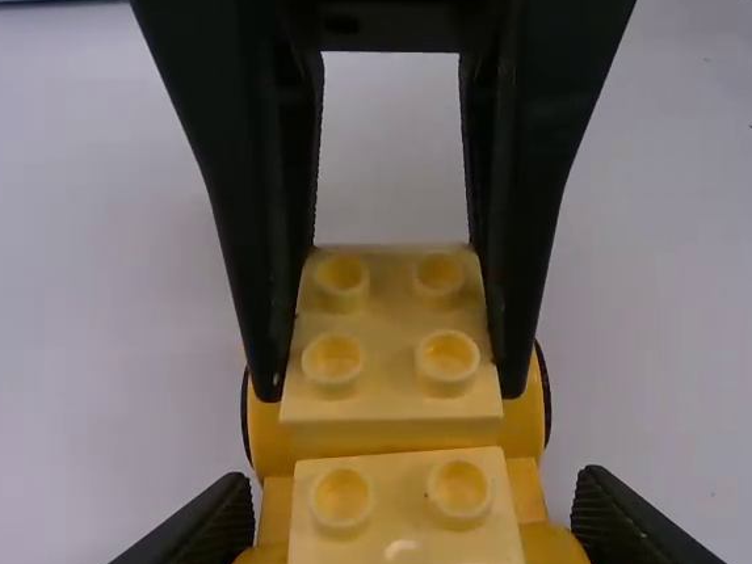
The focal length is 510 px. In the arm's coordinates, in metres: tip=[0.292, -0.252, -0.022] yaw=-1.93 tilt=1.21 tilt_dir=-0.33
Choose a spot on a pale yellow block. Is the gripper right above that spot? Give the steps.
Pale yellow block: pixel (377, 547)
Spot straight below the gripper: (415, 499)
Gap right in the image ≈ -0.002 m
Gap up in the image ≈ -0.017 m
Image right, in the arm's axes = (cos(yaw), sin(yaw)) = (cos(-1.93), sin(-1.93)) = (-0.352, -0.936)
Image up, in the arm's axes = (-sin(yaw), cos(yaw)) = (0.936, -0.352)
Move = gap right * image right + gap up * image up = -0.002 * (-0.352, -0.936) + (-0.017) * (0.936, -0.352) = (-0.015, 0.008) m
Target = tip + move = (0.292, -0.252) + (-0.015, 0.008) = (0.277, -0.244) m
Length of the move = sqrt((-0.015)^2 + 0.008^2) = 0.017 m
Lined up (within 0.02 m)? 0.017 < 0.02, so yes
